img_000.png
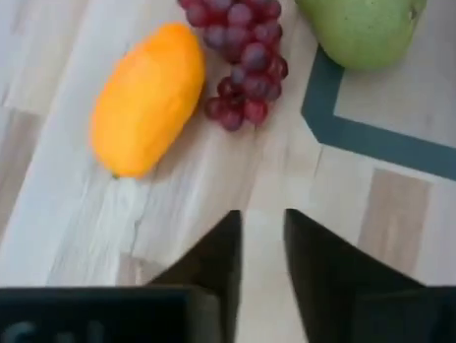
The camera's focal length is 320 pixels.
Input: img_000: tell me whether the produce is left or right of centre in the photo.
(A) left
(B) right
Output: (A) left
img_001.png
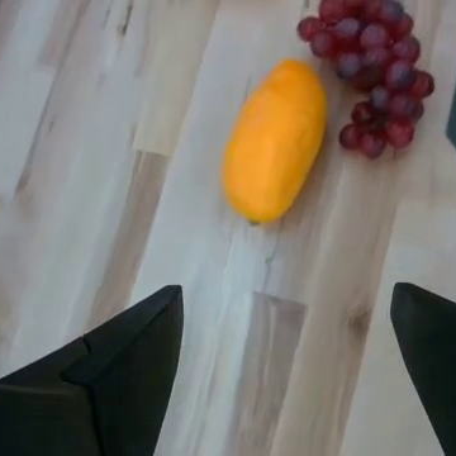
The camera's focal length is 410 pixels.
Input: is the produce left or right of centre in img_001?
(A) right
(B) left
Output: (A) right
